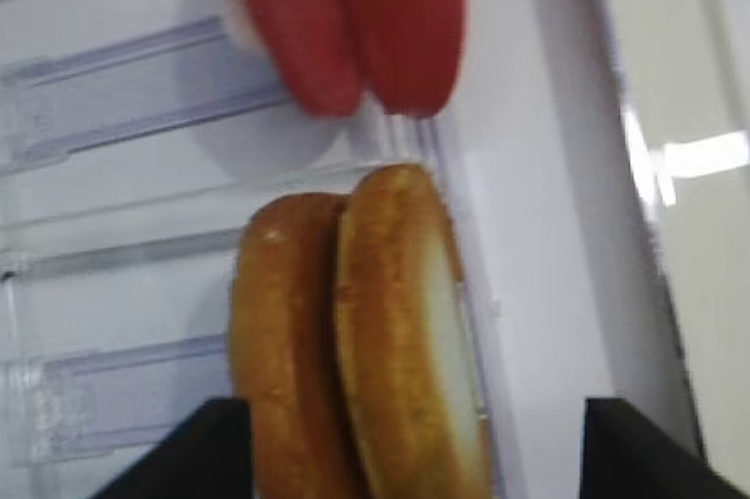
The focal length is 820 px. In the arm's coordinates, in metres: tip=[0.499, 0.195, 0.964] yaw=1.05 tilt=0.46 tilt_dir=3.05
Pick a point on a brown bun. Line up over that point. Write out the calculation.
Brown bun: at (401, 339)
Where the gripper would land: (473, 403)
Error right in the picture ≈ -0.011 m
Error up in the picture ≈ 0.015 m
Picture right, in the arm's axes = (cos(yaw), sin(yaw)) = (cos(1.05), sin(1.05)) = (0.498, 0.867)
Picture up, in the arm's axes = (-sin(yaw), cos(yaw)) = (-0.867, 0.498)
Move = error right * picture right + error up * picture up = -0.011 * (0.498, 0.867) + 0.015 * (-0.867, 0.498) = (-0.018, -0.002) m
Goal = tip + move = (0.499, 0.195) + (-0.018, -0.002) = (0.481, 0.193) m
Length of the move = sqrt((-0.018)^2 + (-0.002)^2) = 0.018 m
Already lined up (within 0.02 m)? 0.018 < 0.02, so yes
